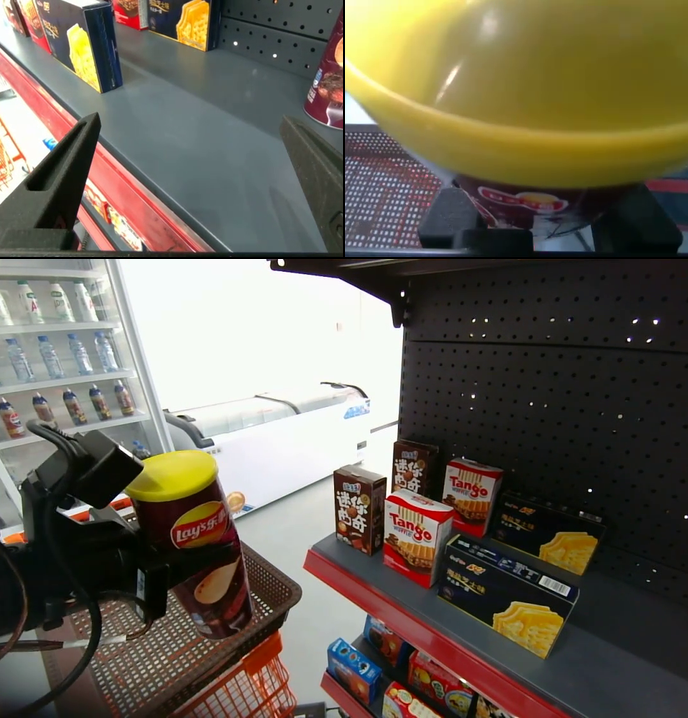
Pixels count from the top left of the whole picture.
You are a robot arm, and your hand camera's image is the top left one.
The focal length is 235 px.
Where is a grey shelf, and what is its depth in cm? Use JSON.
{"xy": [183, 78], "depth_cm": 35.9}
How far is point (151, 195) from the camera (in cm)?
19.9
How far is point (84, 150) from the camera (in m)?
0.10
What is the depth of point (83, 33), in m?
0.27
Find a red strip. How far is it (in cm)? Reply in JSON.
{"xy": [126, 181], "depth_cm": 21.5}
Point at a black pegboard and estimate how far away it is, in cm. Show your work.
Location: (269, 39)
Opposite edges: (266, 64), (275, 30)
Size in the image = sqrt((275 - 266)**2 + (64 - 30)**2) = 35 px
Real size ~ 5.6 cm
Distance = focal length * real size / size in the image = 235 * 5.6 / 35 = 37.6 cm
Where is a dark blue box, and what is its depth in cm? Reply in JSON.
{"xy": [86, 42], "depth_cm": 27.3}
